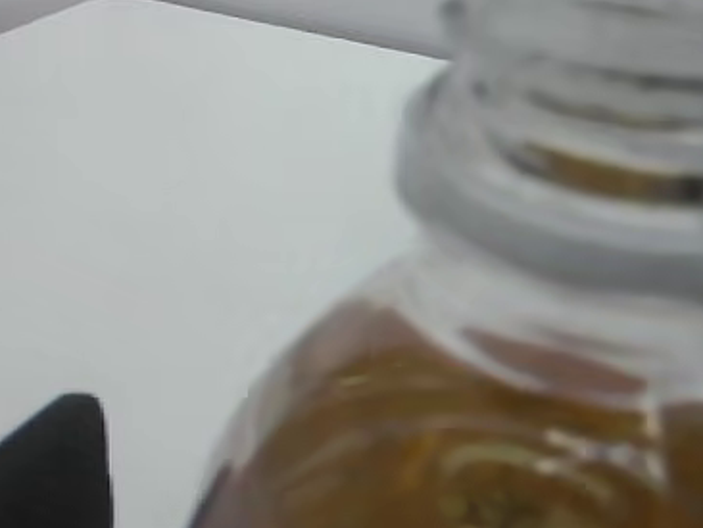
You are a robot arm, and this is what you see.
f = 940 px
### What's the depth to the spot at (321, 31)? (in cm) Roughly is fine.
I'd say 70 cm.

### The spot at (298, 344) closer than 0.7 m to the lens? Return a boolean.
true

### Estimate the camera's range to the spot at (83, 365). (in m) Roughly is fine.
Estimated at 0.35 m.

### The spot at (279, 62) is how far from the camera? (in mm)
Estimated at 621 mm.

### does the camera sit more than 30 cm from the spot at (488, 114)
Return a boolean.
true

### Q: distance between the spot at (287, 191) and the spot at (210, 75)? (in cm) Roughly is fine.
Best guess: 16 cm.

